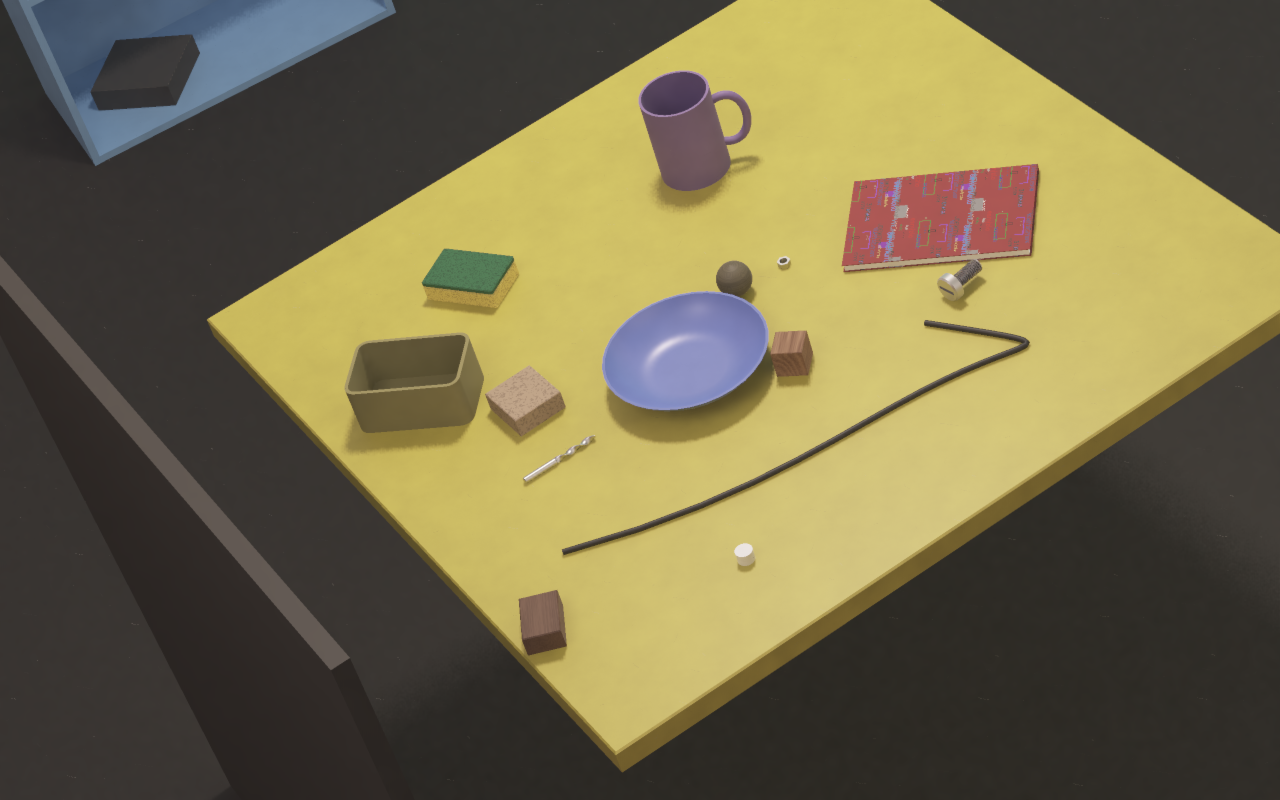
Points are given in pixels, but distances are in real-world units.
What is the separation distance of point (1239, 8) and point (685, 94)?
1366mm

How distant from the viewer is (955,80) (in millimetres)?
3772

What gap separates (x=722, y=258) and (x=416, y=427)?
1.277ft

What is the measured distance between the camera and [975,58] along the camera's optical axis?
3.79m

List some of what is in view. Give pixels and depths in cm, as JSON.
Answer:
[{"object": "bolt", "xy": [958, 280], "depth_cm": 348.3}, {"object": "book", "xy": [941, 218], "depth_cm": 358.8}]

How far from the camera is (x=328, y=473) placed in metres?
4.57

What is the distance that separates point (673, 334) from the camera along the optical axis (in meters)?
3.56

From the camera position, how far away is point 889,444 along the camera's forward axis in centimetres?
336.9

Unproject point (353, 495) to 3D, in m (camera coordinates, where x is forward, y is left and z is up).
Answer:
(4.527, 0.393, -0.131)

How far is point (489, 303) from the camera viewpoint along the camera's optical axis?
3677mm

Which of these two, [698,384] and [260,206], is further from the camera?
[260,206]

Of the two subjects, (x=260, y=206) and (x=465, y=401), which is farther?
(x=260, y=206)

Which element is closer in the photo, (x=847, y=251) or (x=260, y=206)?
(x=847, y=251)

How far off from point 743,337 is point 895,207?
24.2cm

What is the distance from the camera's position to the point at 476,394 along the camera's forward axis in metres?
3.57

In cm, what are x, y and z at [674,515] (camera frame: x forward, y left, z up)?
(336.3, -3.5, -11.8)

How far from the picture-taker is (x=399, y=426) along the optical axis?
3.57 meters

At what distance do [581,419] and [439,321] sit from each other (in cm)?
26.2
